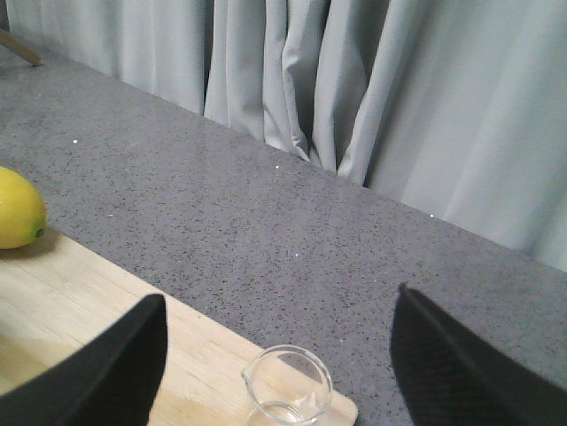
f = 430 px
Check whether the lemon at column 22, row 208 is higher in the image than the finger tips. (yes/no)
Yes
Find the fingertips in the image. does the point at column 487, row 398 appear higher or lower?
Lower
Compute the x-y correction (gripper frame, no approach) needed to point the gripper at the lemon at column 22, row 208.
208 millimeters left, then 55 millimeters down
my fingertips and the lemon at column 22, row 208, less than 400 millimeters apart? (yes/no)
Yes
